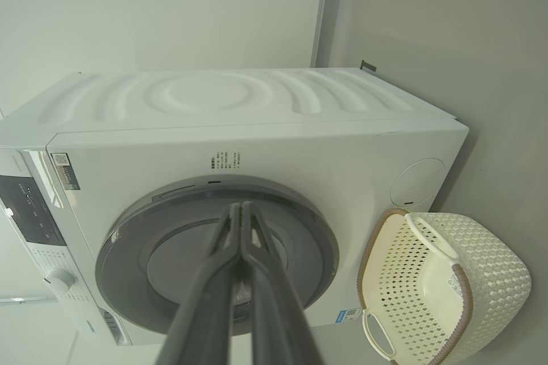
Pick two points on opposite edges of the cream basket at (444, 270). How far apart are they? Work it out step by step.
Real span ≈ 31.1 cm
Edges: (370, 345), (486, 229)
Span in the image = √((486 - 370)² + (345 - 229)²) = 164 px
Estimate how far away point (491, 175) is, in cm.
45.9
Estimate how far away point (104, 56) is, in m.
0.90
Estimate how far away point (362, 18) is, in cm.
82.7
